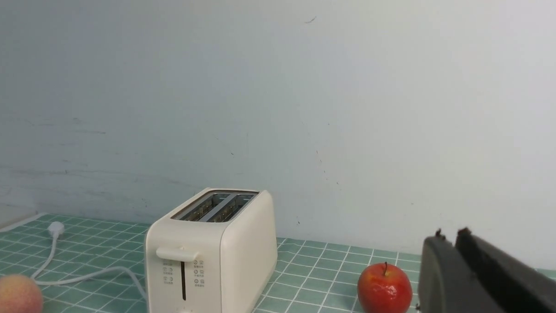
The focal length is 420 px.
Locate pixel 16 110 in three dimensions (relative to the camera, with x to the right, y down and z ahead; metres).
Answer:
(-0.678, -0.119, 1.104)

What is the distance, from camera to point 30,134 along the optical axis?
1106mm

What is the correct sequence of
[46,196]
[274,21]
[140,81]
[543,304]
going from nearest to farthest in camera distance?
1. [543,304]
2. [274,21]
3. [140,81]
4. [46,196]

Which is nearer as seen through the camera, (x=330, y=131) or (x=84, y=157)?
(x=330, y=131)

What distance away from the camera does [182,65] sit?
0.918 meters

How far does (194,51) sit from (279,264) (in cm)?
48.0

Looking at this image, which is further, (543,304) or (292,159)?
(292,159)

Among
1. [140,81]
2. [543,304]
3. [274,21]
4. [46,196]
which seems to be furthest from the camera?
[46,196]

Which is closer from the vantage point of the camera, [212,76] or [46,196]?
[212,76]

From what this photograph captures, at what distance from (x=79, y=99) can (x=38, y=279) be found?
0.446 meters

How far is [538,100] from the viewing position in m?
0.709

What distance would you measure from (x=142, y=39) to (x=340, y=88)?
45.4 centimetres

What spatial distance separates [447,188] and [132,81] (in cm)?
71.8

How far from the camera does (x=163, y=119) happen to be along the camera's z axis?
0.964 meters

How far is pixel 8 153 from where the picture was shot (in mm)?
1147

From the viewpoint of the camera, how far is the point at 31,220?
108.8cm

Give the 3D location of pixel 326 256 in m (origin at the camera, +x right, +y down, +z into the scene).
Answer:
(0.099, 0.205, 0.848)

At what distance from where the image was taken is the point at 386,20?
2.494 ft

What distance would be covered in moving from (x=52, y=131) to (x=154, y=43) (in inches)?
15.11

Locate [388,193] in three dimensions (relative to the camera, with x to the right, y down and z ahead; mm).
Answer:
(222, 74, 832)

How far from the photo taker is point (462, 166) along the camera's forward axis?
776 mm

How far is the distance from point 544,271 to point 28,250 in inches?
40.41

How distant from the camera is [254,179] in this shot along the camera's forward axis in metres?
0.922
